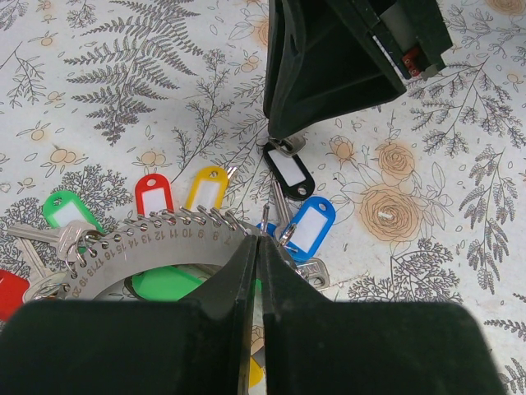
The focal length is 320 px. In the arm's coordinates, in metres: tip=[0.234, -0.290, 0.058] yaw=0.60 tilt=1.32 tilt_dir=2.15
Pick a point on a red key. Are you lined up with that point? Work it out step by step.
Red key: pixel (13, 285)
Spot straight below the gripper: (253, 265)
Offset right in the image ≈ -0.133 m
Offset up in the image ≈ -0.013 m
Image right, in the arm's axes = (cos(yaw), sin(yaw)) = (cos(0.60), sin(0.60)) = (0.825, 0.565)
Image up, in the arm's axes = (-sin(yaw), cos(yaw)) = (-0.565, 0.825)
Move = offset right * image right + offset up * image up = -0.133 * (0.825, 0.565) + (-0.013) * (-0.565, 0.825) = (-0.102, -0.086) m
New position = tip + move = (0.234, -0.290) + (-0.102, -0.086) = (0.132, -0.376) m
Distance to move = sqrt((-0.102)^2 + (-0.086)^2) = 0.133 m
Lined up (within 0.02 m)? 0.133 >= 0.02, so no
